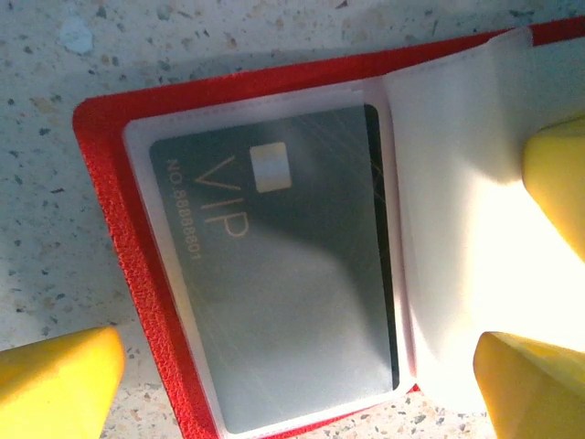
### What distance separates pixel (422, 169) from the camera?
9.1 centimetres

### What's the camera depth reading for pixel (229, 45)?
8.7 centimetres

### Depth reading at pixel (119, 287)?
10.1 centimetres

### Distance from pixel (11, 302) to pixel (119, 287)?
3.0 centimetres

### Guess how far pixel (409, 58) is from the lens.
8.9 centimetres

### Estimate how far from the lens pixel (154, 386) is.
11.2 centimetres

